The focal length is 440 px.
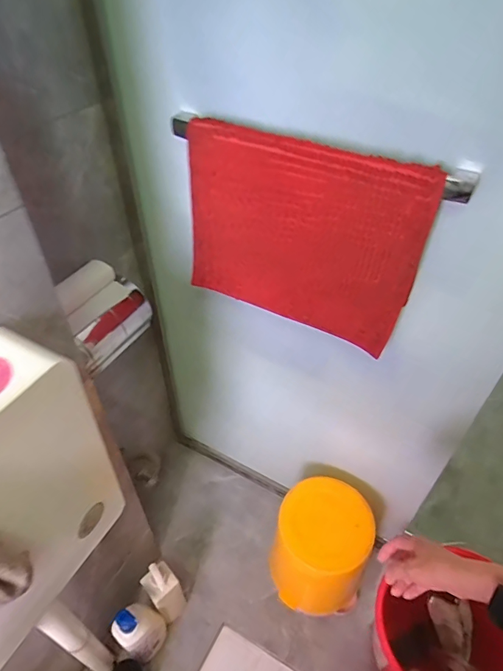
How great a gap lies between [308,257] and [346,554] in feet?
2.339

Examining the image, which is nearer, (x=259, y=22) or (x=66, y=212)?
(x=259, y=22)

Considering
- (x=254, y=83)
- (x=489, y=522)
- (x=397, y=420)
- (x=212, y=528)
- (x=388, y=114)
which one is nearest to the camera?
(x=388, y=114)

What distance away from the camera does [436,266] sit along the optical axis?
2.417 ft

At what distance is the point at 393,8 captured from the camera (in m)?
0.386

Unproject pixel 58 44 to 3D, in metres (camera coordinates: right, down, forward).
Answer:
(-0.307, -0.464, 0.700)

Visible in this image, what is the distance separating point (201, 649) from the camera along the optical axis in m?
1.144

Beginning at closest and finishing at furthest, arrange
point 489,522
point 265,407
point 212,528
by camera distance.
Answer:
point 265,407 → point 212,528 → point 489,522

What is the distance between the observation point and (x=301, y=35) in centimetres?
57.5

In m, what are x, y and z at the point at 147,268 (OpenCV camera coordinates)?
(-0.244, -0.156, 1.030)

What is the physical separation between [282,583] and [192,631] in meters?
0.266

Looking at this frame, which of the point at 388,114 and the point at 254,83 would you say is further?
the point at 254,83

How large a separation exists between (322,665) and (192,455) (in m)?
0.694

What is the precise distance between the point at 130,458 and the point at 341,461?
58.0cm

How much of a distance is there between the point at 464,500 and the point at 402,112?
144.4 cm

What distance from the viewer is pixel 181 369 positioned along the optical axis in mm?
1214

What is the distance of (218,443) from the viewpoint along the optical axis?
1.370m

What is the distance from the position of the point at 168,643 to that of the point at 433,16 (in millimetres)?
1365

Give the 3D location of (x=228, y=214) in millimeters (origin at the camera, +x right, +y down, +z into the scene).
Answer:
(-39, -202, 736)

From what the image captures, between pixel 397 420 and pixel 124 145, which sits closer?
pixel 124 145

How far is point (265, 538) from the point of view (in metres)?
1.351

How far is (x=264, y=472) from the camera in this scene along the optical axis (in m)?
1.381

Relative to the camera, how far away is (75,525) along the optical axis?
65.7 cm
